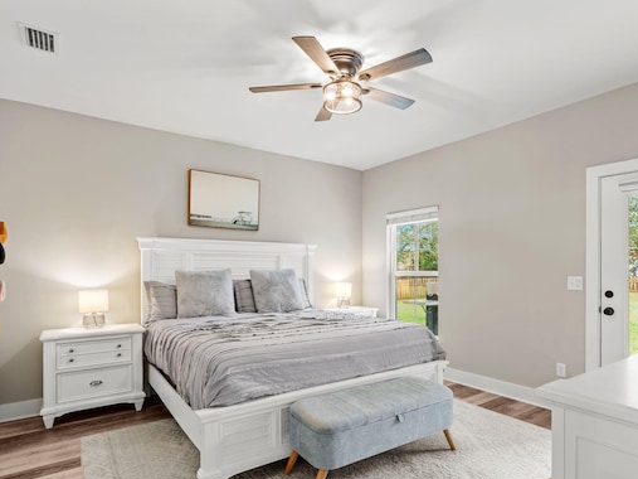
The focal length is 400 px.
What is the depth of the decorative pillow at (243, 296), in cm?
403.5
